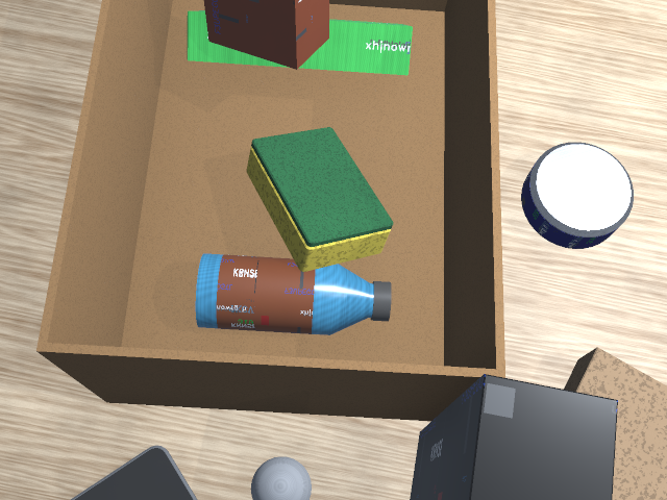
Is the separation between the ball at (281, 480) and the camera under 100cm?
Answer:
yep
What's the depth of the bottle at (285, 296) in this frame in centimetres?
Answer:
56.4
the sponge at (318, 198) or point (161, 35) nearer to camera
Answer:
sponge at (318, 198)
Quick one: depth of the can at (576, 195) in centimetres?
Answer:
62.7
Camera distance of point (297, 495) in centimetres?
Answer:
53.4
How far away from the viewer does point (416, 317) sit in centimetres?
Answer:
61.9
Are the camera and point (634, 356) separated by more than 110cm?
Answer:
nope
